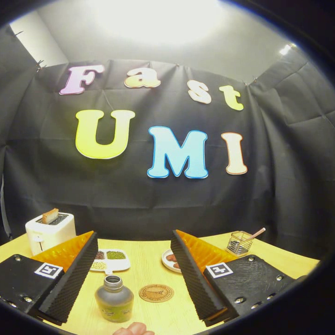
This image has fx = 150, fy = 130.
Operator: camera to the spot at column 100, row 217 longer than camera to the tabletop seen at column 145, row 260? Write 1 for yes and 0 for no.
Robot: 1
Operator: From the spot at column 66, row 255, how far is the tabletop seen at column 145, row 260?
Robot: 47.2 centimeters
Operator: the depth at the spot at column 66, row 255?
Robot: 7.5 centimeters
Operator: For this image, determine the depth of the spot at column 197, row 75.
Robot: 101.8 centimeters
Operator: Find the distance between the spot at column 197, row 75 and the spot at column 100, row 217.
Robot: 134.2 centimeters
